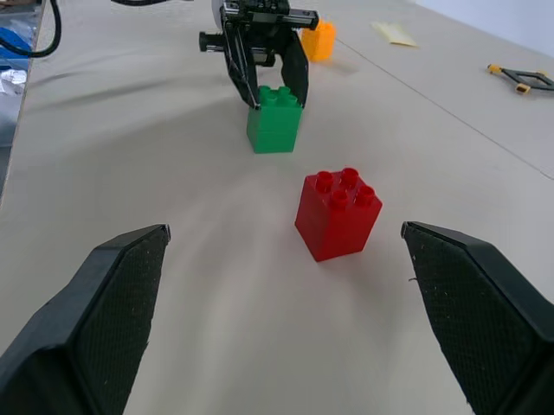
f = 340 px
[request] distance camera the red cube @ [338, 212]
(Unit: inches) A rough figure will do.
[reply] Around 7 in.
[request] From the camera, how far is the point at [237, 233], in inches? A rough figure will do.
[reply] Around 8 in.
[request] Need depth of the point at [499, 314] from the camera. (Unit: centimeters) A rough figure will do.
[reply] Around 6 cm.
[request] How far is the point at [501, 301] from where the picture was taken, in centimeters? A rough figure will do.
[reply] Around 6 cm.
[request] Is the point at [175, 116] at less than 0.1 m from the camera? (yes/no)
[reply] No.
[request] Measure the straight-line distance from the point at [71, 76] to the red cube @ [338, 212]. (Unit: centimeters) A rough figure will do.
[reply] Around 30 cm.
